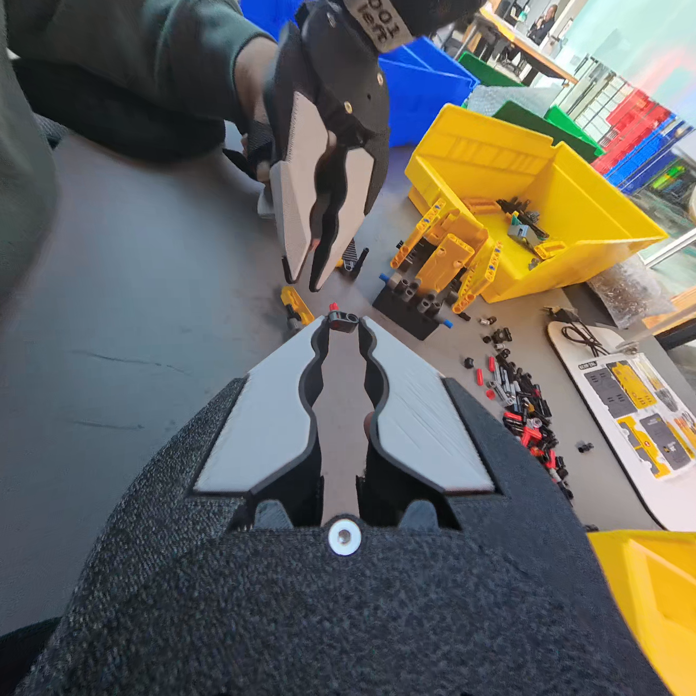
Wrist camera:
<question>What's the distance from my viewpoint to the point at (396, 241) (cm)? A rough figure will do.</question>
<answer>Maybe 33 centimeters.</answer>
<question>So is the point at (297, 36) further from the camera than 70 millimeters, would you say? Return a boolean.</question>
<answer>True</answer>
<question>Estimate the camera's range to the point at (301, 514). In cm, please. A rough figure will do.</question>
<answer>16 centimeters, roughly.</answer>
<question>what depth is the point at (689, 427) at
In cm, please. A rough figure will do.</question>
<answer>35 centimeters from the camera.</answer>
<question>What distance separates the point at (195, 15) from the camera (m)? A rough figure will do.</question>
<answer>The depth is 0.20 meters.</answer>
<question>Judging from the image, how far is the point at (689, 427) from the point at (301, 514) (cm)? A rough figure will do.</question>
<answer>48 centimeters</answer>
